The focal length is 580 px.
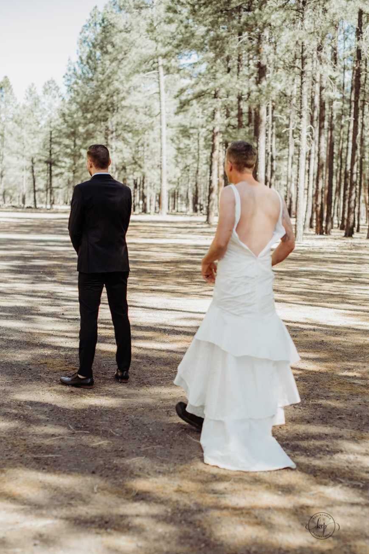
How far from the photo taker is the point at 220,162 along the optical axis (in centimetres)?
3807

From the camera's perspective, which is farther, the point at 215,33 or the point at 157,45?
the point at 157,45

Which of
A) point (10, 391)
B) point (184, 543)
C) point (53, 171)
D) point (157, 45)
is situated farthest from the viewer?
point (53, 171)

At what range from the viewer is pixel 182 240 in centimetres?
2430

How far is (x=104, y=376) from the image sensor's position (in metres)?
5.80

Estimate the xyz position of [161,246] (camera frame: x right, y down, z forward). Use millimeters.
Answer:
(-832, -1127, 21286)

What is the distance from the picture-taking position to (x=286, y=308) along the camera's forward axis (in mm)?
9585

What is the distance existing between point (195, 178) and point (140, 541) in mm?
75679

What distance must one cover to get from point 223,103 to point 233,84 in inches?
202

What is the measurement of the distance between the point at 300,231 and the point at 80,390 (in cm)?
1800

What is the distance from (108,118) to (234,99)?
19202mm

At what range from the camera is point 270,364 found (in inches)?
159

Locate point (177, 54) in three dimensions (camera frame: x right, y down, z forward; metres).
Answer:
(-0.28, -9.36, 24.65)

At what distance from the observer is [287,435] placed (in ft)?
14.4

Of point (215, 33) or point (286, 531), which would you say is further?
point (215, 33)

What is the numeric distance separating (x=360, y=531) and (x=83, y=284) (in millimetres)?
3305

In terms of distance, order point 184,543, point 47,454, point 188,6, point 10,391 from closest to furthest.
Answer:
point 184,543 → point 47,454 → point 10,391 → point 188,6

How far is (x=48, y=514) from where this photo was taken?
316cm

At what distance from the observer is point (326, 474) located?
370 cm

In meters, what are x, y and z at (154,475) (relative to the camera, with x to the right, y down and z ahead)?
(-0.19, 1.24, 3.65)

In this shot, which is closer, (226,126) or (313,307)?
(313,307)

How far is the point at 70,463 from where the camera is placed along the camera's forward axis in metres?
3.81

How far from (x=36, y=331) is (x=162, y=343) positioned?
174cm
